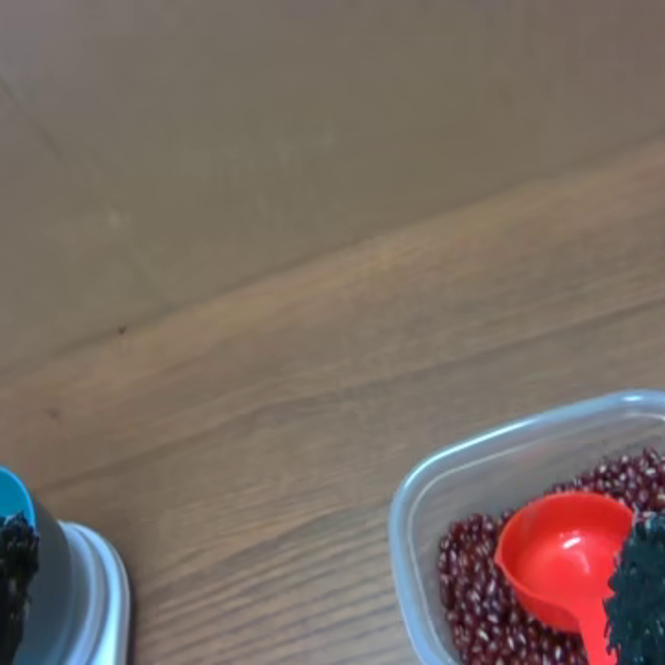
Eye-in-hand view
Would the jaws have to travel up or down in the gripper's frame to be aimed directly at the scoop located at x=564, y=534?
down
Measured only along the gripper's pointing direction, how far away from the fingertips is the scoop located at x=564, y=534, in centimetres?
15.4 cm
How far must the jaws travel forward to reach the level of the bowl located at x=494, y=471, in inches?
6.9 in
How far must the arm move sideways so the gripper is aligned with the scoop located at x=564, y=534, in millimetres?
right 113 mm
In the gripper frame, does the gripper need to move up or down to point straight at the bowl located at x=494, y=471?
down
